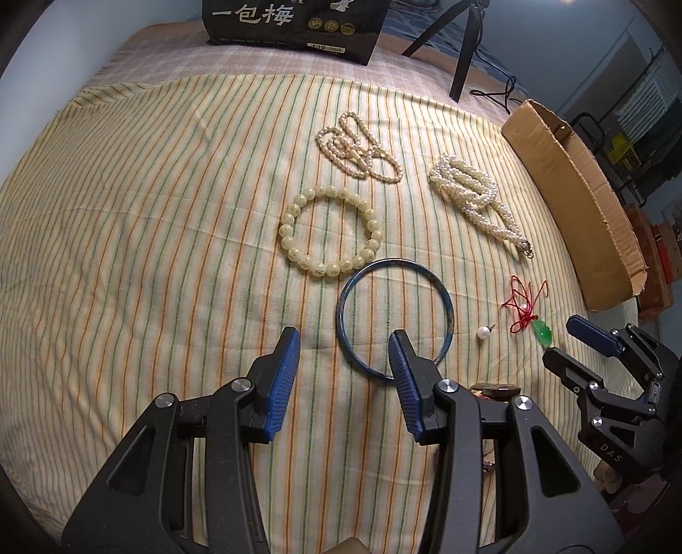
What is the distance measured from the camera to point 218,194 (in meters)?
0.141

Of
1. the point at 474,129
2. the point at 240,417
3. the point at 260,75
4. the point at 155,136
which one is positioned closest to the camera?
the point at 240,417

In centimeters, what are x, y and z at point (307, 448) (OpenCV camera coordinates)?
(-1.7, 8.7, 10.6)

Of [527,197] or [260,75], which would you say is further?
[527,197]

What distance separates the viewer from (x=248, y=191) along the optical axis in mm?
147

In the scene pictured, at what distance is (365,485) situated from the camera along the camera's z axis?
103 millimetres

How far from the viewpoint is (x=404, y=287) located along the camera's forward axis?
0.147 meters

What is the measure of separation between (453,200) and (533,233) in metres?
0.095

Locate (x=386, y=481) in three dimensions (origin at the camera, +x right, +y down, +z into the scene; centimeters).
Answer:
(2.4, 11.4, 10.5)

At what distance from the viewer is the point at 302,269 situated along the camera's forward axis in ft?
0.452

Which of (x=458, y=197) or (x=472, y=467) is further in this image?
(x=458, y=197)

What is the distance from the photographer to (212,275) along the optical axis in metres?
0.124

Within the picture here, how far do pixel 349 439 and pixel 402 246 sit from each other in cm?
11.4

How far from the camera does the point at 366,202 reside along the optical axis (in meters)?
0.159

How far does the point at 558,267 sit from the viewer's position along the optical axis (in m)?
0.192

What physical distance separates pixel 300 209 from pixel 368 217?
4.1cm

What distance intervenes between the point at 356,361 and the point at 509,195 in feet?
0.690

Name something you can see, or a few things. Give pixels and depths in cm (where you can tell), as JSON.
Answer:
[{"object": "blue bangle", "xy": [394, 316]}, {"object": "dark metal rack", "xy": [603, 131]}, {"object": "yellow striped cloth", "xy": [149, 239], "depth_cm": 12.1}]
